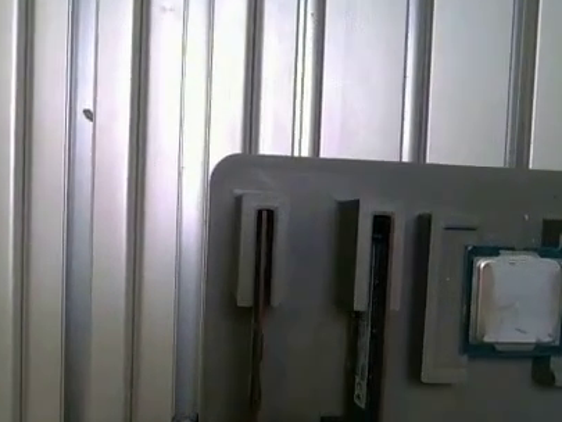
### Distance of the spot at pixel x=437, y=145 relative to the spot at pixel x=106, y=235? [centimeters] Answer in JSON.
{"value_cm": 12.3}

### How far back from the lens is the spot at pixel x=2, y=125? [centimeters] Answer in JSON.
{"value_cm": 18.4}

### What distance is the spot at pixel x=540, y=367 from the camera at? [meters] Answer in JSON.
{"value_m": 0.200}

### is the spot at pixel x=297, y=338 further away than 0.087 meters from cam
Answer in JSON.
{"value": true}

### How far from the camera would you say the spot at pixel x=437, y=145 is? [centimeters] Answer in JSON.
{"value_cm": 20.7}

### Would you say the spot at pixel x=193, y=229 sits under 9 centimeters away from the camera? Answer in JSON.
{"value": false}

